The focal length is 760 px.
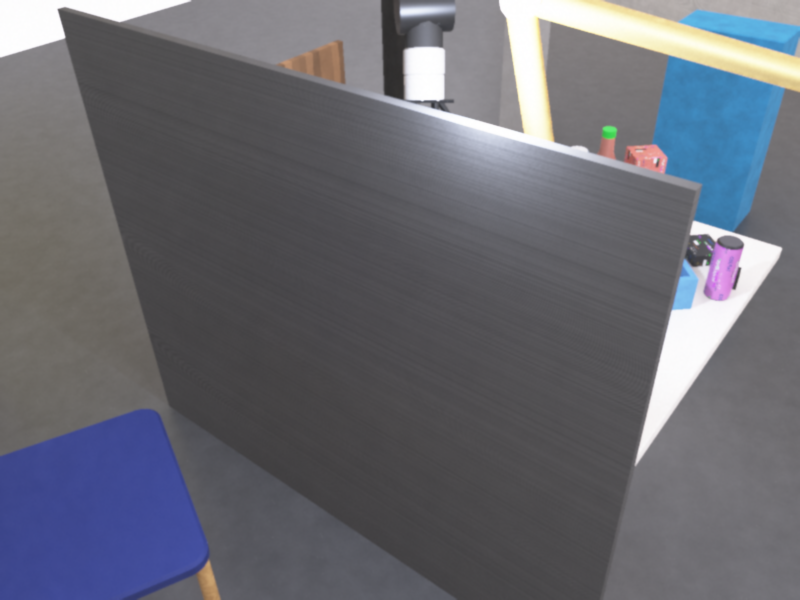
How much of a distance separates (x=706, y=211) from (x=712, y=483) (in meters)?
1.36

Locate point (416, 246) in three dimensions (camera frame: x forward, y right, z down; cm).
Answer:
(125.4, 2.7, -8.8)

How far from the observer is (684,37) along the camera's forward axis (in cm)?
110.3

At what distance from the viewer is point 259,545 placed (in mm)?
1879

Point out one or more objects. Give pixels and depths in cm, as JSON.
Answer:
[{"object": "box", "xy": [700, 250], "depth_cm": 168.5}]

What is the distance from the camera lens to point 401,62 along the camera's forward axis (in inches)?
62.06

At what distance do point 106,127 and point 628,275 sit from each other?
1.24 meters

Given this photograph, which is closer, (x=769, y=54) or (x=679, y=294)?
(x=769, y=54)

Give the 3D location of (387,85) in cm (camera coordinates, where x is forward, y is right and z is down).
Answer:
(161.8, -2.7, -45.7)

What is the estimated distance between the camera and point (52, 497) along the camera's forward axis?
4.706ft

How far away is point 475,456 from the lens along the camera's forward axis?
4.710 ft

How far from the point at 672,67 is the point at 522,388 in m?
2.02

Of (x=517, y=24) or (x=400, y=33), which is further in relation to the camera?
(x=400, y=33)

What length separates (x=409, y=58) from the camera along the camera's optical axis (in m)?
1.33

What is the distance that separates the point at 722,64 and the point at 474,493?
0.88 m

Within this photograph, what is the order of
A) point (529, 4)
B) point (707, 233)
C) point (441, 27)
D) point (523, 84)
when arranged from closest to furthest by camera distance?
1. point (529, 4)
2. point (523, 84)
3. point (441, 27)
4. point (707, 233)

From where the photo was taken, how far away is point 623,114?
3.94 metres

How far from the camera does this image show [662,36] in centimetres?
110.3
